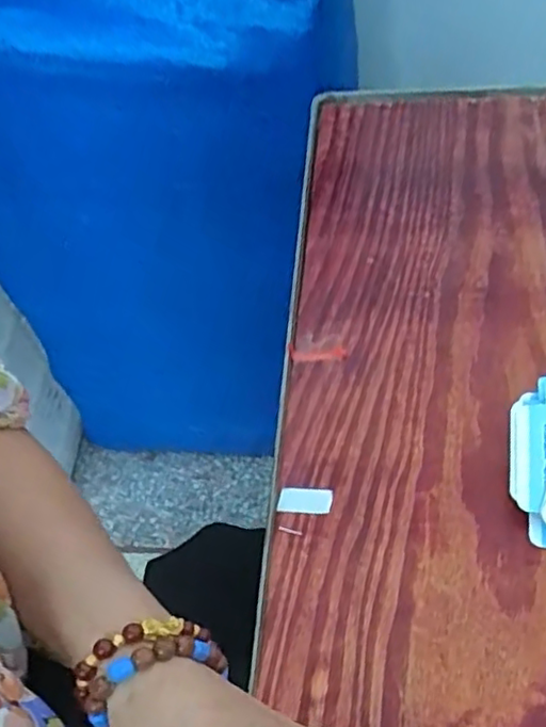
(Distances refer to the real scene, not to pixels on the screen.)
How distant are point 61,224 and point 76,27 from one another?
0.796 ft

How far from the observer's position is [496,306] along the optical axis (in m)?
0.485

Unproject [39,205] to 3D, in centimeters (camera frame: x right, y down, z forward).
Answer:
(-27.8, -17.0, 96.8)

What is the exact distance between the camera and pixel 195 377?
44.75 inches

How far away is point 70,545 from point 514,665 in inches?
8.83

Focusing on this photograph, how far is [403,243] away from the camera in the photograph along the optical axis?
56.9 cm

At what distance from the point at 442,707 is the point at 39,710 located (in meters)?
0.185

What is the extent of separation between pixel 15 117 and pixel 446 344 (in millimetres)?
613

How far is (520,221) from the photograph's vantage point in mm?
539

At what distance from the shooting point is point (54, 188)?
37.41 inches

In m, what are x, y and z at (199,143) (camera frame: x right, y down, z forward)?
(-0.071, -0.224, 0.867)

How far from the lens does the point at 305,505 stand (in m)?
0.393

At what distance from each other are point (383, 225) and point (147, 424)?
29.93 inches

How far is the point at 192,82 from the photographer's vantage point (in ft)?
2.633

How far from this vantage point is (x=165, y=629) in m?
0.251

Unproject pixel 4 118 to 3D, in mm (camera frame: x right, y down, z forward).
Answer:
(-279, -238, 882)

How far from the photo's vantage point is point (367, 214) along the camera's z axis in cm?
59.1
